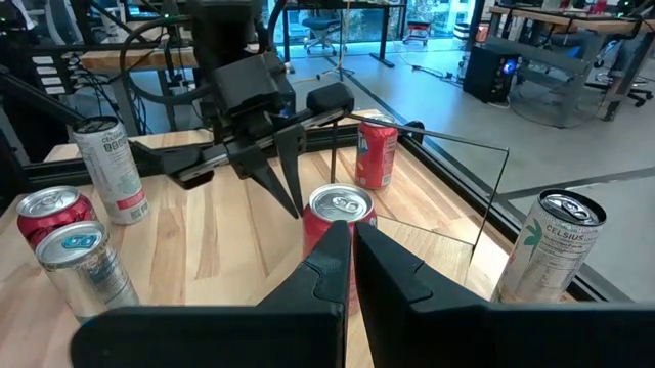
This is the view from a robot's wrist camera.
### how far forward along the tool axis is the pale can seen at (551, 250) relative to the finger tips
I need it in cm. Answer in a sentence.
Along where the gripper points, the separation between its tips and the pale can seen at (551, 250) is 16.7 centimeters.

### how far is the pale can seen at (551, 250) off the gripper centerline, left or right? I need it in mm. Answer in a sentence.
With respect to the gripper tips, the lateral displacement of the pale can seen at (551, 250) is 196 millimeters right.

